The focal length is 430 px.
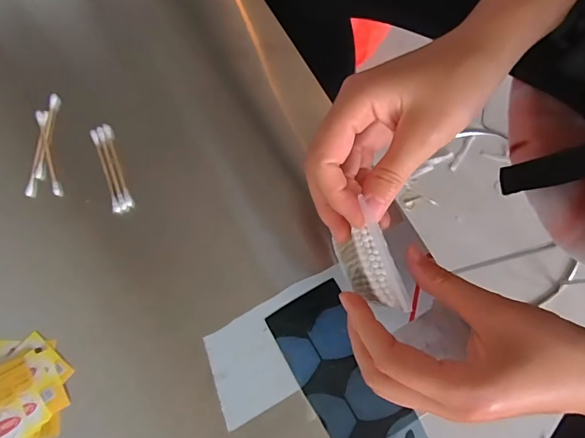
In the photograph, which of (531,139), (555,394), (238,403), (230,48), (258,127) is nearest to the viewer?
(555,394)

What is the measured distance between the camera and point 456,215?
2.644 ft

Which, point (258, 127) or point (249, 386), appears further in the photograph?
point (258, 127)

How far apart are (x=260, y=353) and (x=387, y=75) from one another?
0.21m

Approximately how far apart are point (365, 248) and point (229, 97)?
44.4 cm

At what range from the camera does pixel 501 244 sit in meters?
0.78

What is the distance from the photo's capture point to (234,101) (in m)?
0.63

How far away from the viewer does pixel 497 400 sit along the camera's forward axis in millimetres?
209

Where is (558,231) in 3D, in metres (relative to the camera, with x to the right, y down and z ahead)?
(0.229, 0.011, 0.366)

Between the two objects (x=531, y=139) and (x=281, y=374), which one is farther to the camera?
(x=531, y=139)

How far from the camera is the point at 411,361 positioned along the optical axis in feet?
0.73

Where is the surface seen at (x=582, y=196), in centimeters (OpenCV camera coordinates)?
(24.2, -1.9, 35.6)

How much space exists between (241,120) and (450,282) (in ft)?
1.54

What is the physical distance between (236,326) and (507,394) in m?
0.18

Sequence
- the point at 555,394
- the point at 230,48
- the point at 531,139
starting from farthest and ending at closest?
1. the point at 230,48
2. the point at 531,139
3. the point at 555,394

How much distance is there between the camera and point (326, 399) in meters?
0.31

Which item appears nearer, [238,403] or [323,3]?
[238,403]

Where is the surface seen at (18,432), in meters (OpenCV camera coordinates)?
(-0.192, 0.150, 0.298)

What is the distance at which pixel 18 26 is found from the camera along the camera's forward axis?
19.87 inches

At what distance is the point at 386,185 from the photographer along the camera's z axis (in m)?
0.24

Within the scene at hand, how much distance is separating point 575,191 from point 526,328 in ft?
0.65

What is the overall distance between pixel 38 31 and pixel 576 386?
0.62 m

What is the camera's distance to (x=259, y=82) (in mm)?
609
